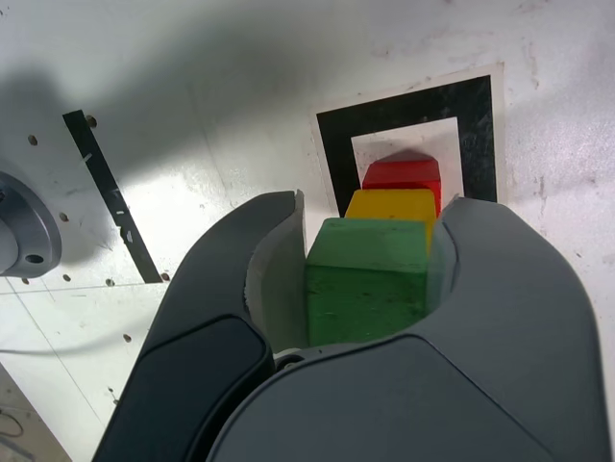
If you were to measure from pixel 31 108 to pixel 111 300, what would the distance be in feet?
0.584

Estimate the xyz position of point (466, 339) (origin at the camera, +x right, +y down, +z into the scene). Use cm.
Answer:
(2.6, 1.7, 6.1)

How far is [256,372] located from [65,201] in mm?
321

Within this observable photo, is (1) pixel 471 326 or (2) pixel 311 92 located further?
(2) pixel 311 92

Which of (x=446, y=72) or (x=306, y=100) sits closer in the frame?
(x=446, y=72)

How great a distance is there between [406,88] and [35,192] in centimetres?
31.4

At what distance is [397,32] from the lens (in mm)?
199

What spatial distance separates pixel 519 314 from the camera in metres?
0.064

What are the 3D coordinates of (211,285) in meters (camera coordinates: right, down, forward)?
(-0.020, 0.012, 0.081)

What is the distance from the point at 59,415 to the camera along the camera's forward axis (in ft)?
1.600

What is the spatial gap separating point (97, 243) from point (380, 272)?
29.7 centimetres

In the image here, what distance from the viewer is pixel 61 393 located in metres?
0.459

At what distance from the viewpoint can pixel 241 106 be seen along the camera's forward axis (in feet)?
0.784

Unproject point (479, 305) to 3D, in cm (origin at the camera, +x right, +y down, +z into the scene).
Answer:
(3.1, 1.3, 6.6)

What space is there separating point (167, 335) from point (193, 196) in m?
0.220

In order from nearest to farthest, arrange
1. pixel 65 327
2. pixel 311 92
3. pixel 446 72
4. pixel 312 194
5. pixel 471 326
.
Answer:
pixel 471 326, pixel 446 72, pixel 311 92, pixel 312 194, pixel 65 327

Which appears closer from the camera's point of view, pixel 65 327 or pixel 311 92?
pixel 311 92

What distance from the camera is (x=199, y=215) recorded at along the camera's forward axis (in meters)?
0.285

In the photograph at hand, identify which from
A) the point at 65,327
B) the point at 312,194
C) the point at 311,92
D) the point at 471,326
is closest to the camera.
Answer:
the point at 471,326

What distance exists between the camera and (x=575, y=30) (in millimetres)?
180

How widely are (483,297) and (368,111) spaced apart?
0.174m

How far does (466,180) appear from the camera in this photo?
0.223m

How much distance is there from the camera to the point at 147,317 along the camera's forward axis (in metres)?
0.354
